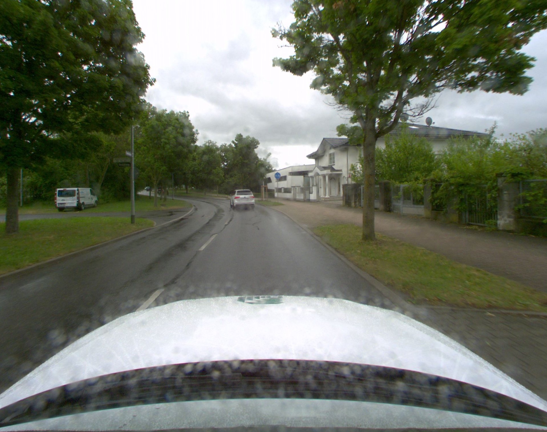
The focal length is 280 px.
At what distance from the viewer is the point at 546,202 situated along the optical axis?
7.54 m

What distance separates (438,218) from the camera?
11204 millimetres

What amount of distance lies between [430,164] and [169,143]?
19.5m

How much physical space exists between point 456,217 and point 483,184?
4.74 ft

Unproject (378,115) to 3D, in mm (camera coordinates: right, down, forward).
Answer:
(2485, -2387, 6628)

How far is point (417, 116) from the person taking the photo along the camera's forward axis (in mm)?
6819

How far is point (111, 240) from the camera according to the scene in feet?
28.5

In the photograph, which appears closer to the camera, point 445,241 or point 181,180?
point 445,241

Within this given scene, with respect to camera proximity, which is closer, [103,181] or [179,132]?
[179,132]

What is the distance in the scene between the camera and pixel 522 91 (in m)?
5.10

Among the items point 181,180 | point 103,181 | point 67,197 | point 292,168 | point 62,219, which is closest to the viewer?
point 62,219

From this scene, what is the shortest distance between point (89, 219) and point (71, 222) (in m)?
1.28

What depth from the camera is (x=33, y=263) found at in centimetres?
569

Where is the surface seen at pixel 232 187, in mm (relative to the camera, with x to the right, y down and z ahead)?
(-11818, -8160, 78050)

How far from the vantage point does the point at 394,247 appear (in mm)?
6652

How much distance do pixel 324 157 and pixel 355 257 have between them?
33130 millimetres

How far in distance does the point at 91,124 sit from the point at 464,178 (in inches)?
528

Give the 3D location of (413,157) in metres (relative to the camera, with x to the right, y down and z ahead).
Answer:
(8.60, -3.64, 17.58)

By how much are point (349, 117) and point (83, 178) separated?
29.7m

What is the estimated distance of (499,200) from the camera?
8.73 m

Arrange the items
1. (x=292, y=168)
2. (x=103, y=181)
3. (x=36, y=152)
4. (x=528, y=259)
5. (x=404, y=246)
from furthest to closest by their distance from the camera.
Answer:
(x=292, y=168)
(x=103, y=181)
(x=36, y=152)
(x=404, y=246)
(x=528, y=259)

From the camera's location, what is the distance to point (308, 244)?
25.8ft

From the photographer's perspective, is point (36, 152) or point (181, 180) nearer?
point (36, 152)
